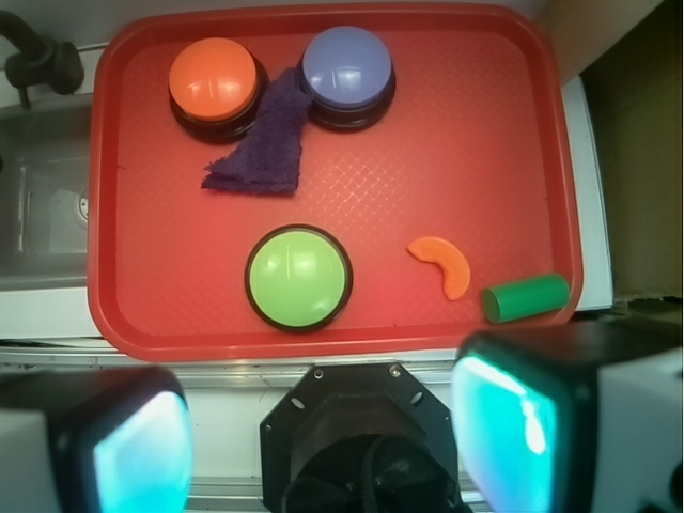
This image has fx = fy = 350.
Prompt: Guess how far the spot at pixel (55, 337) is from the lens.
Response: 11.3in

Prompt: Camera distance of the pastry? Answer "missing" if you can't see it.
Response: missing

